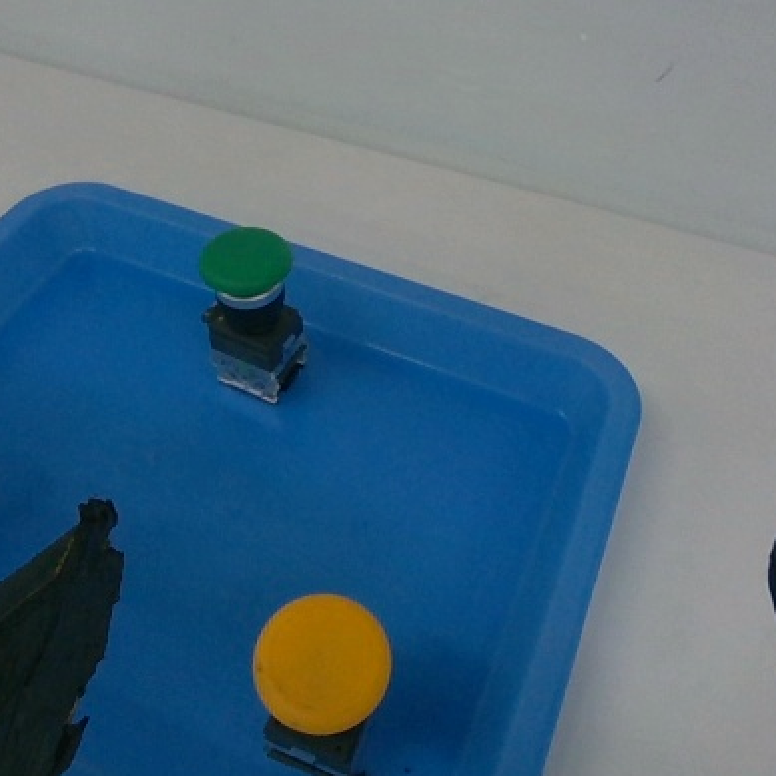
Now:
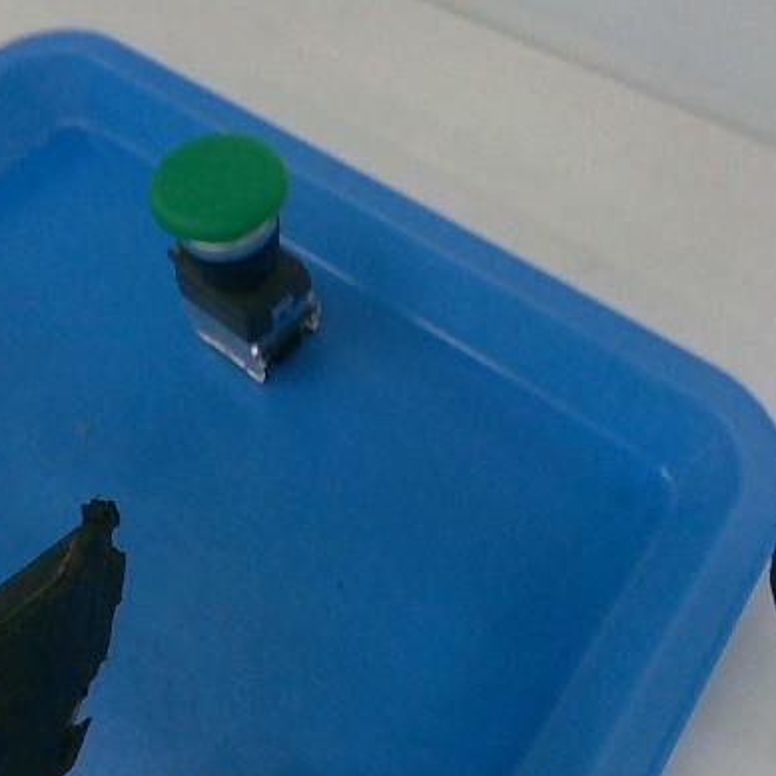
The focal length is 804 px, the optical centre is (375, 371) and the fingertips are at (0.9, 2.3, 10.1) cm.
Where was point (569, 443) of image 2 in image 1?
[494, 408]
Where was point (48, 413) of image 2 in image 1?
[120, 449]
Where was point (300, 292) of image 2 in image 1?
[298, 332]
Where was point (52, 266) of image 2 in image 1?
[91, 351]
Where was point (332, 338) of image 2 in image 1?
[316, 367]
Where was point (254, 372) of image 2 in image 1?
[268, 396]
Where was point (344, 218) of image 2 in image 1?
[310, 283]
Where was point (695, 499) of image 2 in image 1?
[582, 426]
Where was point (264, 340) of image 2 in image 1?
[278, 369]
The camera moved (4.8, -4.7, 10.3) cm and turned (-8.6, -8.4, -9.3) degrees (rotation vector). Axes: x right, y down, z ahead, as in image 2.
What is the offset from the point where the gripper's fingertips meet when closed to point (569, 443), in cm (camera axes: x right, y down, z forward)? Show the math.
In image 1: (494, 408)
Lens distortion: small
Without the rotation = (494, 408) rotated by (8.6, 8.4, 9.3) degrees = (620, 316)
Disparity in y = 316 − 443 = -127 px
Pixels from centre = 316 − 371 = -55 px
Depth = (focal length × move down − pixels from centre × move ahead) / disparity = (804 × (-4.7) − (-55) × 10.3) / (-127) = (-3778.8 − (-566.5)) / (-127) = -3212.3 / (-127) = 25.3 cm
Right of the camera = (x − centre x) × depth / focal length = (569 − 375) × 25.3 / 804 = 6.1 cm
Down from the camera = (y − centre y) × depth / focal length = (443 − 371) × 25.3 / 804 = 2.3 cm
From the fingertips = (right, down, depth) − fingertips = (6.1, 2.3, 25.3) − (0.9, 2.3, 10.1) = (5.2, 0.0, 15.2) cm
Between the fingers? no
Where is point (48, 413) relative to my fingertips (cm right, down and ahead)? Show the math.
In image 1: (120, 449)
Lens distortion: small
Without the rotation = (120, 449) rotated by (8.6, 8.4, 9.3) degrees = (245, 296)
Disparity in x = 245 − 48 = 197 px
Pixels from centre = 245 − 375 = -130 px
Depth = (focal length × move right − pixels from centre × move ahead) / disparity = (804 × 4.8 − (-130) × 10.3) / 197 = (3859.2 − (-1339)) / 197 = 5198.2 / 197 = 26.4 cm
Right of the camera = (x − centre x) × depth / focal length = (48 − 375) × 26.4 / 804 = -10.7 cm
Down from the camera = (y − centre y) × depth / focal length = (413 − 371) × 26.4 / 804 = 1.4 cm
From the fingertips = (right, down, depth) − fingertips = (-10.7, 1.4, 26.4) − (0.9, 2.3, 10.1) = (-11.6, -0.9, 16.3) cm
Between the fingers? no
